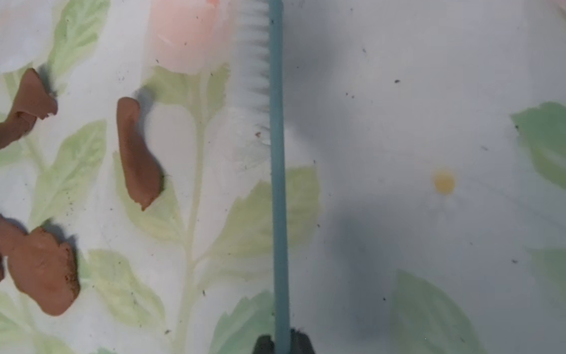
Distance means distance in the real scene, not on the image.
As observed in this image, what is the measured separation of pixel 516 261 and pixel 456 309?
2.5 cm

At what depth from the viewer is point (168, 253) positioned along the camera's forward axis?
0.147 m

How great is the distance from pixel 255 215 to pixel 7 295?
0.130 metres

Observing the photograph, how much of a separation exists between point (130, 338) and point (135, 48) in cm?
12.2

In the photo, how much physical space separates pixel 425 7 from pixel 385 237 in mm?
85

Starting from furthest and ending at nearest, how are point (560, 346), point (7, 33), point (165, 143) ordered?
1. point (7, 33)
2. point (165, 143)
3. point (560, 346)

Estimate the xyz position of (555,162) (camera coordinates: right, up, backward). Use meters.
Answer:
(0.093, 0.005, -0.120)

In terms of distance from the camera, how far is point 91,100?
161 millimetres

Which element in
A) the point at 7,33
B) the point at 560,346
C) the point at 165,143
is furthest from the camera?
the point at 7,33

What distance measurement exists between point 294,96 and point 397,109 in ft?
0.134

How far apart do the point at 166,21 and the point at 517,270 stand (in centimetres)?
17.1

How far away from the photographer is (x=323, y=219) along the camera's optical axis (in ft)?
0.441

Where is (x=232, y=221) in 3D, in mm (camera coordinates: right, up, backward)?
(-21, -17, -142)

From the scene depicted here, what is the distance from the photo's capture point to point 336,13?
13.9cm

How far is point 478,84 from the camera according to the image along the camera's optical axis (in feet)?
0.414

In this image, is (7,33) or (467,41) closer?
(467,41)

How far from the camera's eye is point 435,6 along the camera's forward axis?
0.429 feet

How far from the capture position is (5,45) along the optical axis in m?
0.175

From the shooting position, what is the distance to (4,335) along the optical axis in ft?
0.529

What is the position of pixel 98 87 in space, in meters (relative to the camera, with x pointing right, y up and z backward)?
(-0.091, 0.041, -0.161)

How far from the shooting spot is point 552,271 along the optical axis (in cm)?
11.8

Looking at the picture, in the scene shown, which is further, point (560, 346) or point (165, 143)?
point (165, 143)

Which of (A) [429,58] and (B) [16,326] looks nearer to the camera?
(A) [429,58]
